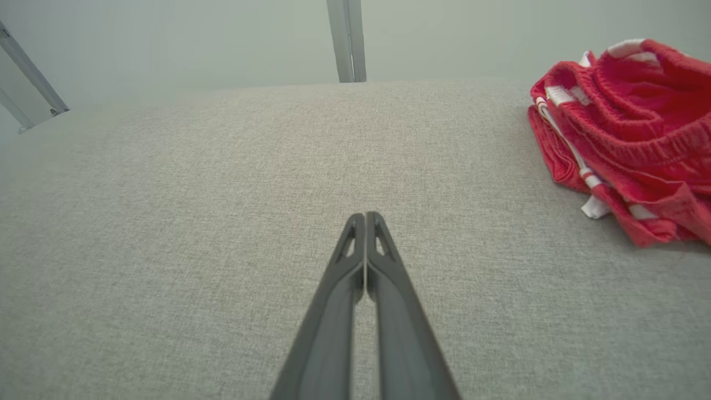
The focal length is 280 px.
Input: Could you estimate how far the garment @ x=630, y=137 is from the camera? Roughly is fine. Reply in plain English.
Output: The garment @ x=630, y=137 sits 0.16 meters from the camera.
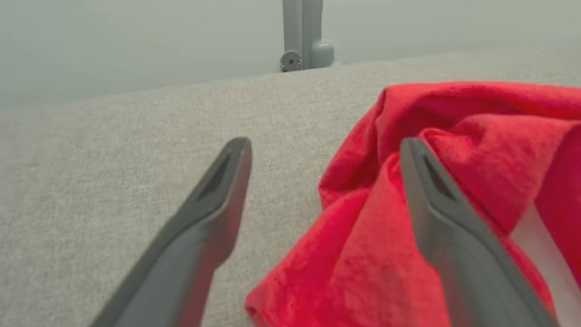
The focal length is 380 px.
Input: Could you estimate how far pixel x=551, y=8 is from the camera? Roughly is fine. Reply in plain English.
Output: Pixel x=551, y=8 sits 0.67 meters from the camera.
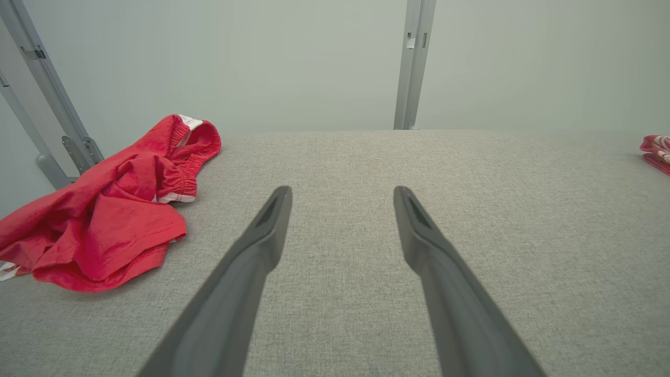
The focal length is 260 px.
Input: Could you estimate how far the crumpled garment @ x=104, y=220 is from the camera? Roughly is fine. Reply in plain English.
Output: The crumpled garment @ x=104, y=220 sits 0.21 meters from the camera.
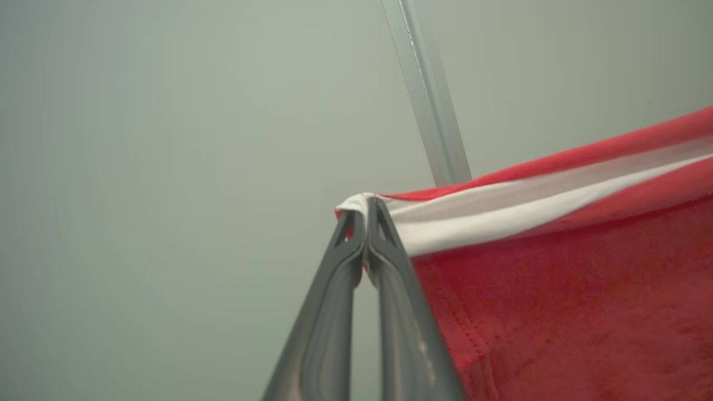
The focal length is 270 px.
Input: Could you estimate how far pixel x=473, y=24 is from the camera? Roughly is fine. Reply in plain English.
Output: Pixel x=473, y=24 sits 0.43 meters from the camera.
